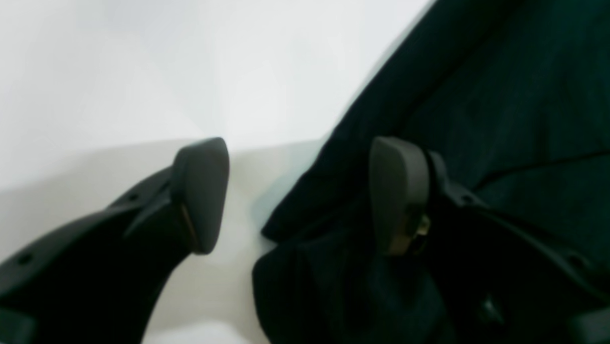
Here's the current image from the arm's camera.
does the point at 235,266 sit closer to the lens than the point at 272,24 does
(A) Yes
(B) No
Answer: B
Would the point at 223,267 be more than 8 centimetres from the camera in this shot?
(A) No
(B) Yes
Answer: B
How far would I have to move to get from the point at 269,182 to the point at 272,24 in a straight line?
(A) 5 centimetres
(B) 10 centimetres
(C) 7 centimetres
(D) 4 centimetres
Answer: C
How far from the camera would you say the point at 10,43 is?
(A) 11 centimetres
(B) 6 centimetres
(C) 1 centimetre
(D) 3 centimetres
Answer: A
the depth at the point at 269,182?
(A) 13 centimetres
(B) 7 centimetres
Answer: A
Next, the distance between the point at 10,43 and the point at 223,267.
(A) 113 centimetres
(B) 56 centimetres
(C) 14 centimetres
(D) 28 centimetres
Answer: C
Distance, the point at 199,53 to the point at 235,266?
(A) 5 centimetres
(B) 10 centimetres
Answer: B
